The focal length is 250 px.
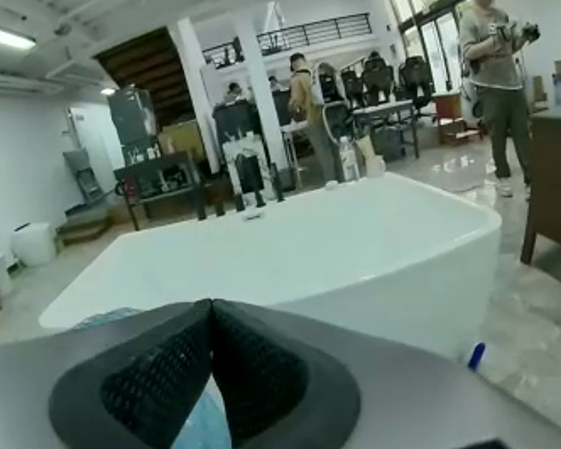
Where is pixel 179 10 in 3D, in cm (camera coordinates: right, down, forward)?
(-116.0, -269.0, 232.6)

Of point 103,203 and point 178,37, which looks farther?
point 103,203

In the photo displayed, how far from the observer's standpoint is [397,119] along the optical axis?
3.491m

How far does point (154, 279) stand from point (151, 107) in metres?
3.264

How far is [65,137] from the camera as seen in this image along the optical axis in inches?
130.56

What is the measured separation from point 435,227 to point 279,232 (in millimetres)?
596

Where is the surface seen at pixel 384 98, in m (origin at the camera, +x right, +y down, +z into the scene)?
(1.713, -1.886, 3.691)

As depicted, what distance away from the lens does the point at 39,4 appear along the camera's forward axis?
1.163 m

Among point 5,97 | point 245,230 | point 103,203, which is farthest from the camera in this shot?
point 103,203

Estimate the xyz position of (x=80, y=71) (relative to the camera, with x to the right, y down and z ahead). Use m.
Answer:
(-3.243, -2.464, 2.845)

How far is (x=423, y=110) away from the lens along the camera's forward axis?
400.5cm

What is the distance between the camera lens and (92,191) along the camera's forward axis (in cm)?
376.1

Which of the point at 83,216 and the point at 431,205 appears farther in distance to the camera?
the point at 83,216

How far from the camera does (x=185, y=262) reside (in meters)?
1.132

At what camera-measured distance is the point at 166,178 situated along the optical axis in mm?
3131

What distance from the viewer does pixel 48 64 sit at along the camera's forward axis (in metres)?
2.214

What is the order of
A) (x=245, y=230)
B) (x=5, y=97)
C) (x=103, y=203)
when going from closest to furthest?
1. (x=245, y=230)
2. (x=5, y=97)
3. (x=103, y=203)

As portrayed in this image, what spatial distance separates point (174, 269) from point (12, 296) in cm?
225.3

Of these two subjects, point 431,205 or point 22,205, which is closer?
point 431,205

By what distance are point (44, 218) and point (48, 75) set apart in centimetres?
219.8

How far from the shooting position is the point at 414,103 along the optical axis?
12.280 ft

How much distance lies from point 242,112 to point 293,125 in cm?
72.8

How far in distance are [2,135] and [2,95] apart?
648 mm
